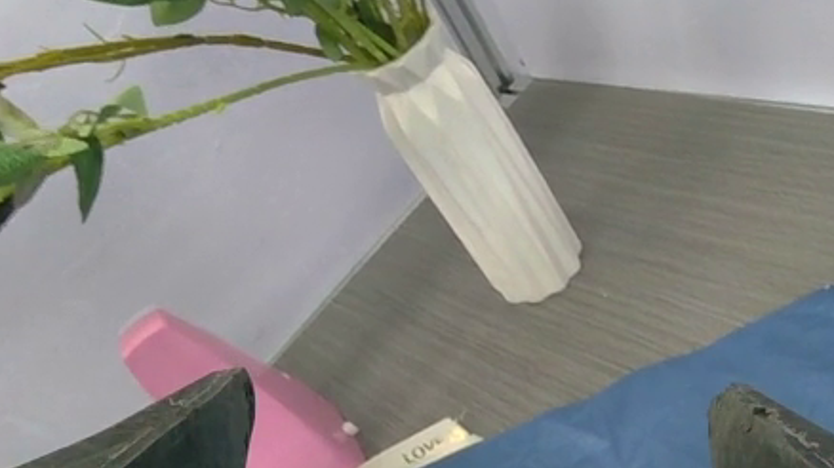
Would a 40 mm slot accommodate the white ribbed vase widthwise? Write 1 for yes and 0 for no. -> 0
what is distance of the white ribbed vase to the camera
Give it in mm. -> 590 mm.
